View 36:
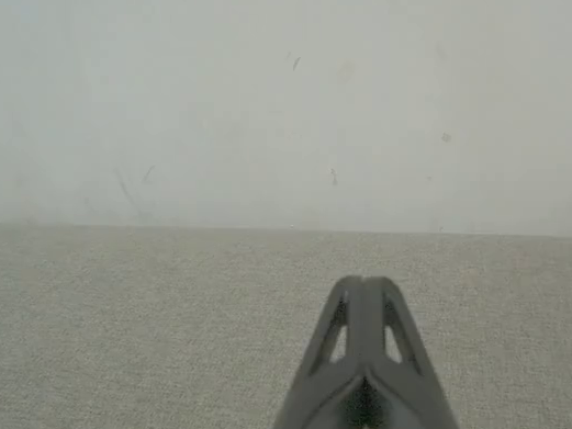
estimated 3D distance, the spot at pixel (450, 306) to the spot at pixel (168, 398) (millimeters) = 184
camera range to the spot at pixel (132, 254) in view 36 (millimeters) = 478
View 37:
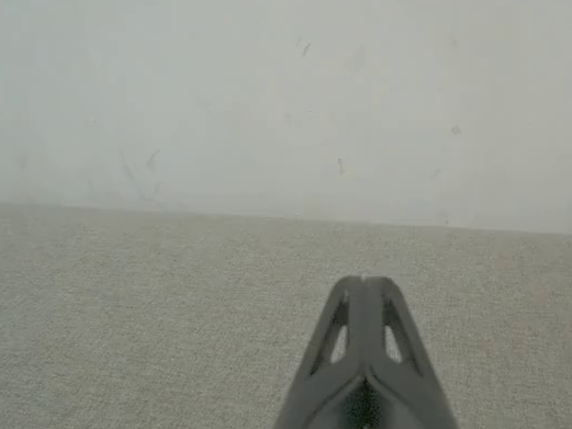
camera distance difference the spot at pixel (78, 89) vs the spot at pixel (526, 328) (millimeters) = 359
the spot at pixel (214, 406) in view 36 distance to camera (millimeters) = 287
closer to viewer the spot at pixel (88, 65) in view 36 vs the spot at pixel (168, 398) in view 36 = spot at pixel (168, 398) in view 36
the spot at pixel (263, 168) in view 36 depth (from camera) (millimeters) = 641
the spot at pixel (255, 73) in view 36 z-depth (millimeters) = 594
